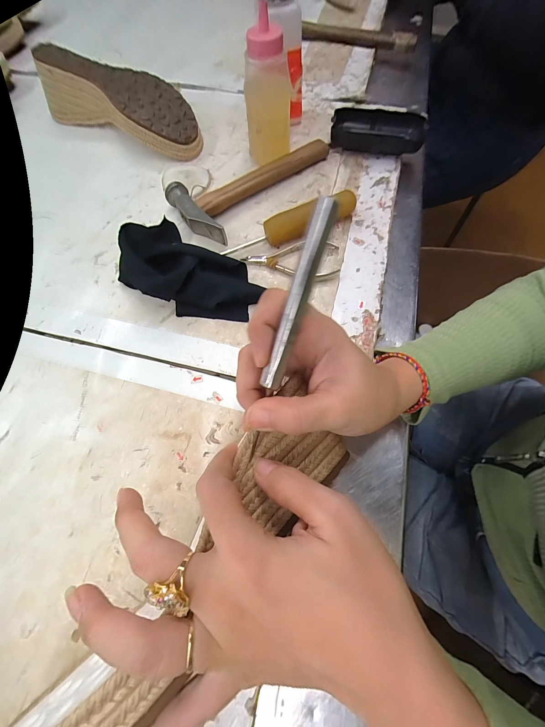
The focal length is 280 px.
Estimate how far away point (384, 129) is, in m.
0.34
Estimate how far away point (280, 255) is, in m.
0.30
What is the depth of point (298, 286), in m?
0.14
